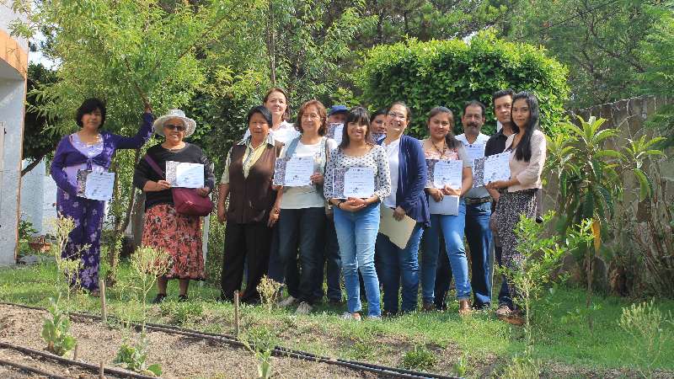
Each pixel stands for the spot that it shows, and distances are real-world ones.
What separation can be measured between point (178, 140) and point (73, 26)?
1484 millimetres

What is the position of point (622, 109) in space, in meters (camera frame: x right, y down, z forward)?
(3.31, -0.92, 8.64)

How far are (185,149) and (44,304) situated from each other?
78.1 inches

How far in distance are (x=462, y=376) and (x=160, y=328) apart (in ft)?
8.46

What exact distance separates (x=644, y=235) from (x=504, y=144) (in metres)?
2.58

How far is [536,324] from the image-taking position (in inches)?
225

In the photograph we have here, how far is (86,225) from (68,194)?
35 cm

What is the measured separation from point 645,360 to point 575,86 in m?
16.7

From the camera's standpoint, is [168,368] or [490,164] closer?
[168,368]

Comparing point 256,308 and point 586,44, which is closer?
point 256,308

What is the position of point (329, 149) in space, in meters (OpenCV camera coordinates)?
(-0.07, -0.37, 6.81)

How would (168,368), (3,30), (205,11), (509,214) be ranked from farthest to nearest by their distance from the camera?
(3,30), (205,11), (509,214), (168,368)

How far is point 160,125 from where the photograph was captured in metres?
7.57

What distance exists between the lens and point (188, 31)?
766 cm

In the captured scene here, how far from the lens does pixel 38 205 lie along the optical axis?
17891mm

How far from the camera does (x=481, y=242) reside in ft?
22.3

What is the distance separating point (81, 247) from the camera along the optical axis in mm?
7531

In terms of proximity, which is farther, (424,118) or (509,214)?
(424,118)

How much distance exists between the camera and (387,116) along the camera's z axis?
22.5 feet

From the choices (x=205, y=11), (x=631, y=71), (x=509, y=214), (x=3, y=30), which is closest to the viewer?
(x=509, y=214)

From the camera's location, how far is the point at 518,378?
3822 millimetres

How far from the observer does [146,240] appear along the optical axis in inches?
286

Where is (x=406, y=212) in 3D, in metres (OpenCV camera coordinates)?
(0.60, 0.20, 6.38)
